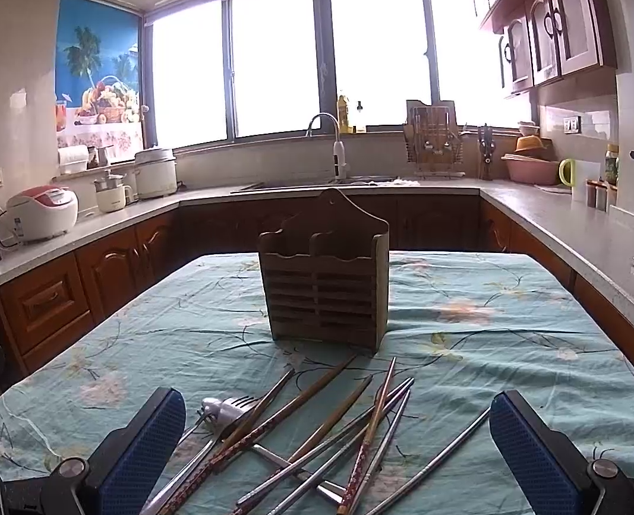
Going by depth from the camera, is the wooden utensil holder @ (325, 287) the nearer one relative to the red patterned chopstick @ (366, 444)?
no
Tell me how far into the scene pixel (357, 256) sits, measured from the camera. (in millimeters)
around 385 mm
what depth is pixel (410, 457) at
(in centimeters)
around 23.8 cm
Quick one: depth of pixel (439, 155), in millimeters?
around 1609 mm
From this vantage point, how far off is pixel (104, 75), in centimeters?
around 172.7 cm
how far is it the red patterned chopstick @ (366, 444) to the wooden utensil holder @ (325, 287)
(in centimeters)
around 18.2 cm
